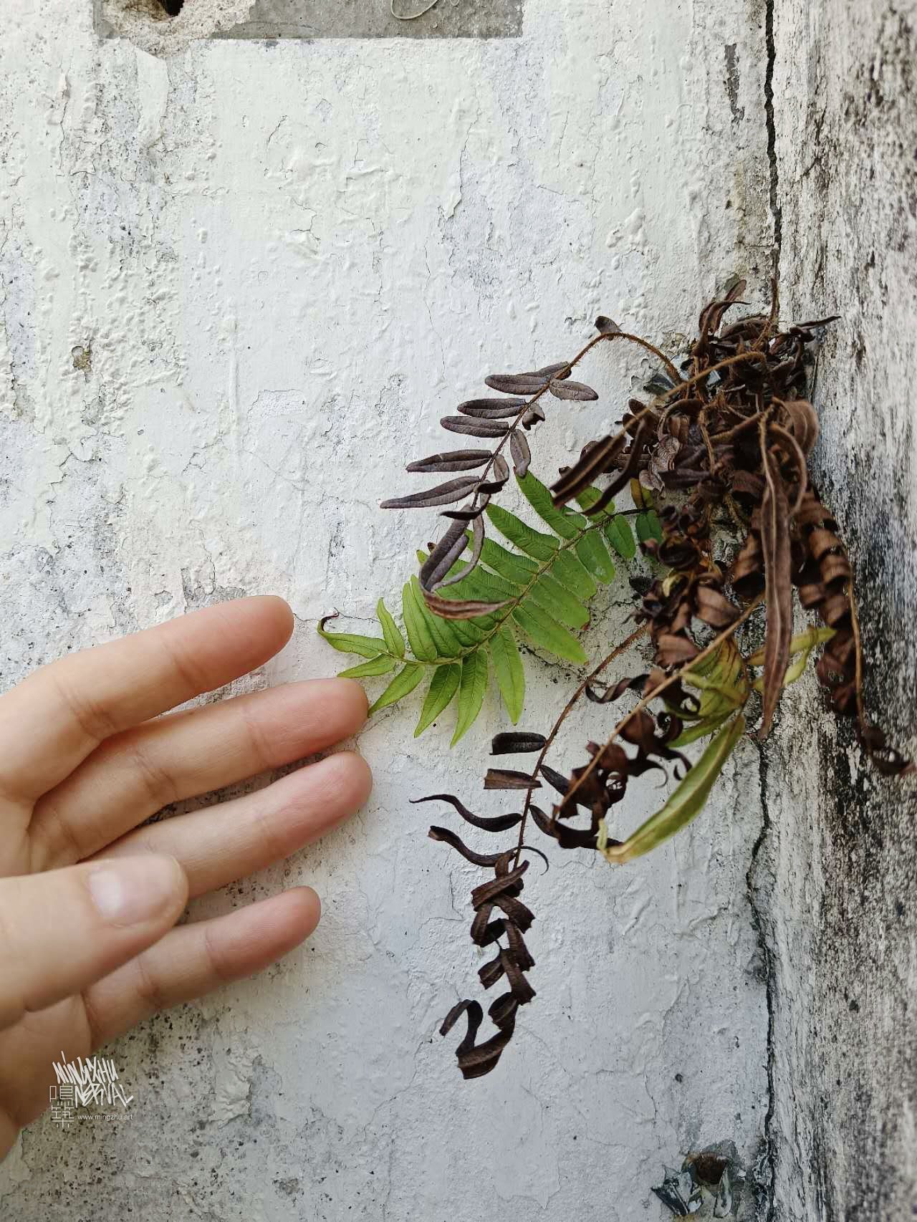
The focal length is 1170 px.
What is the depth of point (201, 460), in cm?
35.5
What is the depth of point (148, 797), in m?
0.339
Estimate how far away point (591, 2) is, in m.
0.346
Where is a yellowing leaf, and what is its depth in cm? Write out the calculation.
Pixel: (678, 799)
Edge pixels: (617, 863), (743, 716)
Span in pixels = sqrt((743 - 617)^2 + (863 - 716)^2) = 194 px
True span ≈ 4.4 cm
Distance = focal length * true span / span in pixels = 1170 * 4.4 / 194 = 26.5 cm
